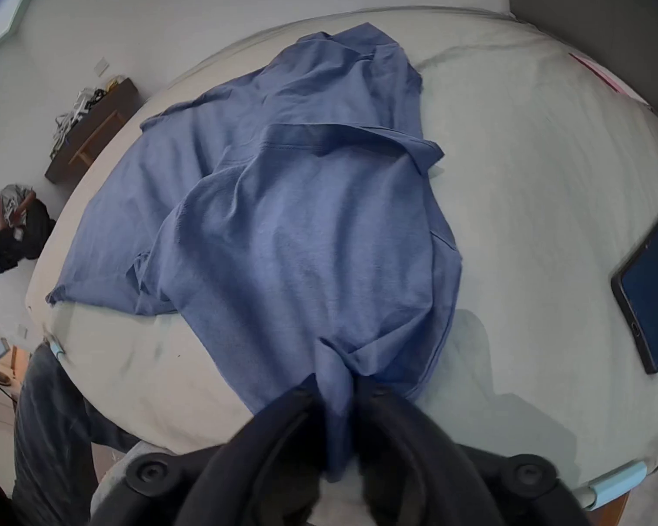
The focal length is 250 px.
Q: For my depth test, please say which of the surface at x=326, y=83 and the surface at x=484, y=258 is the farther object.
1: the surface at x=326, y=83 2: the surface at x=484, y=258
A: 1
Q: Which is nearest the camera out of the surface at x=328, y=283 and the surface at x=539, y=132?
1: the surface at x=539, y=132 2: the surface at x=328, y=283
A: 2
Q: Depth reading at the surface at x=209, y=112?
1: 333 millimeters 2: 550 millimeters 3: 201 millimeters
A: 1
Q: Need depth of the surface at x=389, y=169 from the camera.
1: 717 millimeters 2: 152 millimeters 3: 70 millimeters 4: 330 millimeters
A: 2
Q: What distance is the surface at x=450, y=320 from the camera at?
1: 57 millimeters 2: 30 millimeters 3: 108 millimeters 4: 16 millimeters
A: 3
